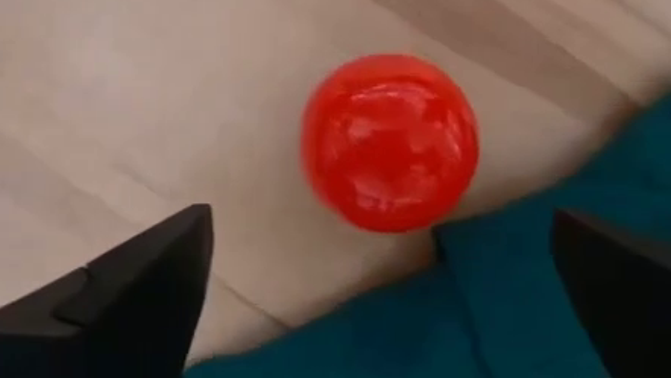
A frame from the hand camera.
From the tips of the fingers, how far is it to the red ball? I'd put it at 4.2 cm.
